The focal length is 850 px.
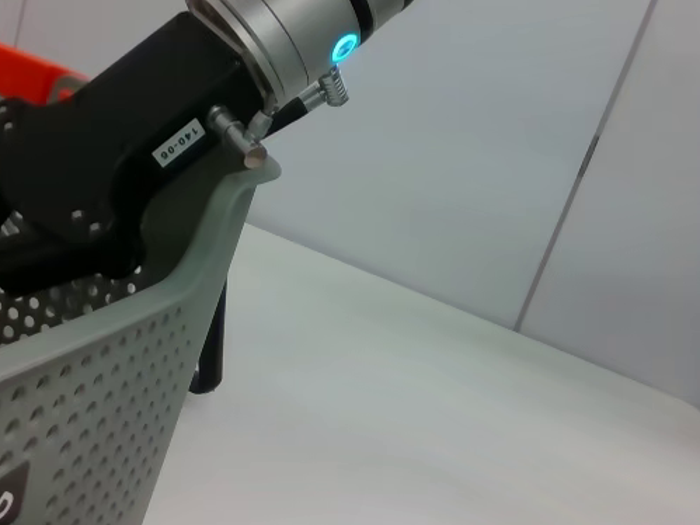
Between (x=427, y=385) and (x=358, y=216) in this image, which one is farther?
(x=358, y=216)

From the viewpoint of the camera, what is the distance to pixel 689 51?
2.584 ft

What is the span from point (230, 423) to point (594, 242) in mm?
463

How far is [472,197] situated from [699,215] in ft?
0.693

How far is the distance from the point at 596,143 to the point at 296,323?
0.344m

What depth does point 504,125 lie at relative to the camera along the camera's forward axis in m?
0.843

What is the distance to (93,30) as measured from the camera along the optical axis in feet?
2.951

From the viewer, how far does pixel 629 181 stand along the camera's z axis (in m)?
0.826

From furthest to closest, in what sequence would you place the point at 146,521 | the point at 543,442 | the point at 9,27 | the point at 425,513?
the point at 9,27 → the point at 543,442 → the point at 425,513 → the point at 146,521

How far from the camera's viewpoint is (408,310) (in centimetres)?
83.6

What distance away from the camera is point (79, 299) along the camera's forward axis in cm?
41.3

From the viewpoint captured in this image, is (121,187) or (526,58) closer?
(121,187)

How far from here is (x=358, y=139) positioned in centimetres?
88.3

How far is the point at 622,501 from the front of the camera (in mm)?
613

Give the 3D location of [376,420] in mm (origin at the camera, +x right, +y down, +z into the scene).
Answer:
(18, 110, 598)

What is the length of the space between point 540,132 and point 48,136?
1.984 feet

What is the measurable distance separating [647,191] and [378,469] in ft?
1.436

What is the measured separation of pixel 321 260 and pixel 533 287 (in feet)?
0.717

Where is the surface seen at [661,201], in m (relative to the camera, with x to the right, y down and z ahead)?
(0.295, -0.058, 0.824)

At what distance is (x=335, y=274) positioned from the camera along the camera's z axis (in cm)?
86.9

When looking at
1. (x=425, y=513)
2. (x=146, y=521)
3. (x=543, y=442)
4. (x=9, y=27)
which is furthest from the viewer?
(x=9, y=27)

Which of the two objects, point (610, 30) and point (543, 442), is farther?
point (610, 30)

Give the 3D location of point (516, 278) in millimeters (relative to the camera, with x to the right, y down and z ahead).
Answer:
(170, 16, 876)
